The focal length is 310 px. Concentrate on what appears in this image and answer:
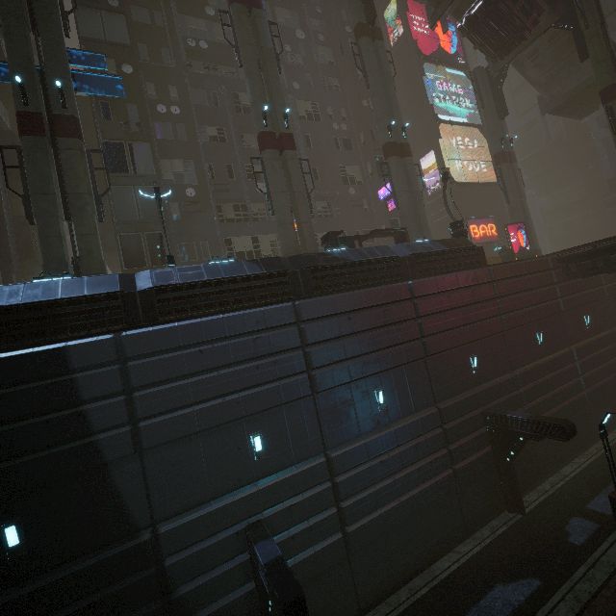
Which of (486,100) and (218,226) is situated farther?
(486,100)

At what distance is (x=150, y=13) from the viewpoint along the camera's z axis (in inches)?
899

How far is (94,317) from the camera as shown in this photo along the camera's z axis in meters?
9.70

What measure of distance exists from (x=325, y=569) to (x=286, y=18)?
39.8 metres

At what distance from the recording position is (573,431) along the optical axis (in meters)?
12.1

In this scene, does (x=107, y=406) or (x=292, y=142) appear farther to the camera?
(x=292, y=142)

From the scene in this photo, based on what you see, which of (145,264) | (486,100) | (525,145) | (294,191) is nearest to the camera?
(294,191)

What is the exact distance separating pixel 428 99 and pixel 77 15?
30896mm

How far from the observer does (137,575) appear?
8836 mm

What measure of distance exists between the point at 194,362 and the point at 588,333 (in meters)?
25.0

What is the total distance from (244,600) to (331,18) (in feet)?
139

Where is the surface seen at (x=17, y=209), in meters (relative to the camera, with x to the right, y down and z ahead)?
(-22.67, -7.71, 24.06)

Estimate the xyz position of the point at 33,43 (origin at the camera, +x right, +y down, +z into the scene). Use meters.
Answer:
(-24.47, -23.52, 27.42)

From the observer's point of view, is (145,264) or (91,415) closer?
(91,415)

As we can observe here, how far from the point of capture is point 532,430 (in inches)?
523

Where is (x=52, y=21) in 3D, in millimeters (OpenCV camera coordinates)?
(-11505, -12892, 13867)

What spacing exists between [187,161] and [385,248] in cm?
1645

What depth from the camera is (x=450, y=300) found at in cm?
1555

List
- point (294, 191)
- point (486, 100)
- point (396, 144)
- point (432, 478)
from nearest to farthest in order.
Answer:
point (432, 478)
point (294, 191)
point (396, 144)
point (486, 100)

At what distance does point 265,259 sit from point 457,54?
41027 millimetres

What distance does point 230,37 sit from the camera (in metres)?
25.5

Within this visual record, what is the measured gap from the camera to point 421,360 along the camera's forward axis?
14.5m

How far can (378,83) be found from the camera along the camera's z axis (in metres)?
21.9
